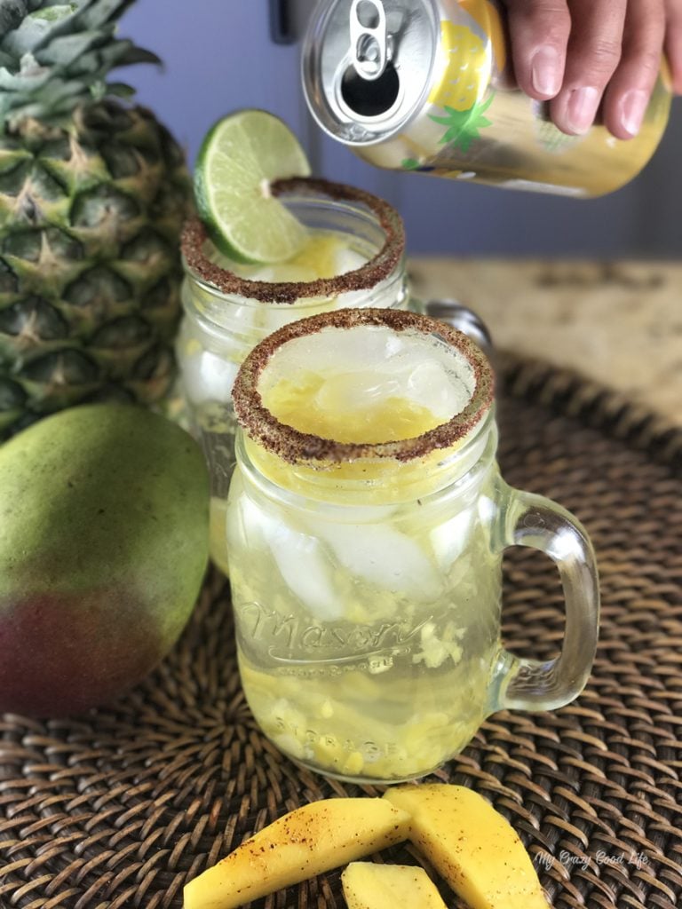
Side to side, the width of the second mason jar is about 8 centimetres.
Measured in 3D, the distance from the lime slice at pixel (249, 185) to the second mason jar at pixel (278, 301) is 7 centimetres.
The distance from the camera to the glass jar handle at pixel (578, 605) is 47 centimetres.
